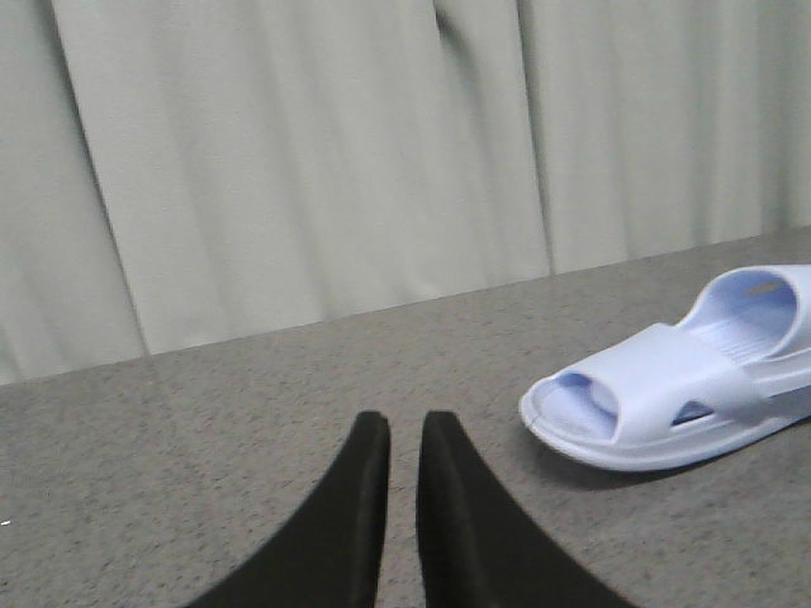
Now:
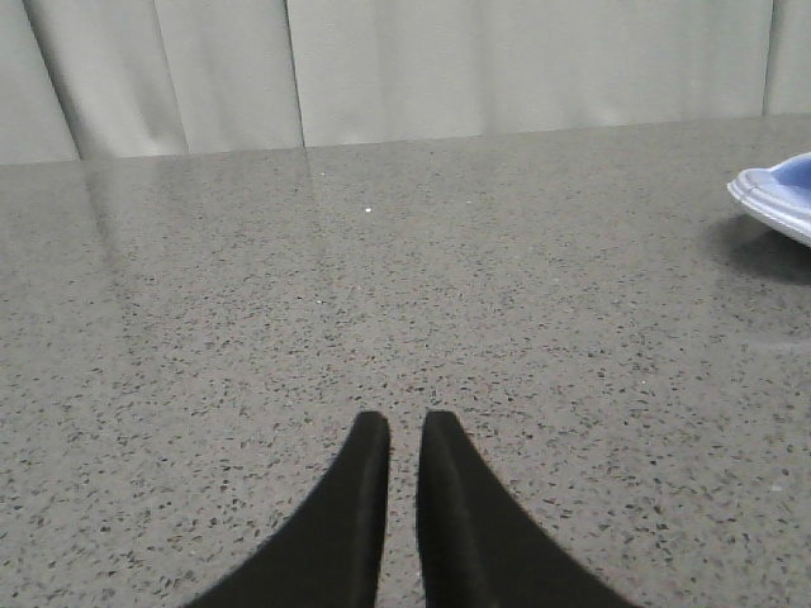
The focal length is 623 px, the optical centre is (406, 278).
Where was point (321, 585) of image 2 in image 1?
on the gripper
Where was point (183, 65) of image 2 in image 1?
[7, 298]
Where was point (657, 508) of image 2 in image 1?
out of view
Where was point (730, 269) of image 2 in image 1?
[536, 478]
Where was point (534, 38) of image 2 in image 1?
[354, 236]
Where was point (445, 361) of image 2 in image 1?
out of view
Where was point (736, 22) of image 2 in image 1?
[517, 208]
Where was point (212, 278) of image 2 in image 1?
[63, 571]
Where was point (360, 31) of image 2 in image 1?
[192, 247]
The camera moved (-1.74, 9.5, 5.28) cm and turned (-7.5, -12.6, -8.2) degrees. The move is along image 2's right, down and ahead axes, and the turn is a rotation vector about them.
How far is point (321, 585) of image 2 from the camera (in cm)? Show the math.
Same point in image 1: it moves with the camera, so can't triangulate
Depth ≈ 6.3 cm
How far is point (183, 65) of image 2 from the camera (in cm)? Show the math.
Same point in image 1: (7, 298)
Lens distortion: small
With the camera's turn undone = (7, 298) rotated by (7.5, 12.6, 8.2) degrees = (182, 176)
Disparity in y = 176 − 65 = 111 px
Pixels from centre = 176 − 278 = -102 px
Depth = (focal length × move down − pixels from centre × move ahead) ÷ disparity = (623 × 9.5 − (-102) × 5.28) ÷ 111 = (5918.5 − (-538.56)) ÷ 111 = 6457.06 ÷ 111 = 58.2 cm
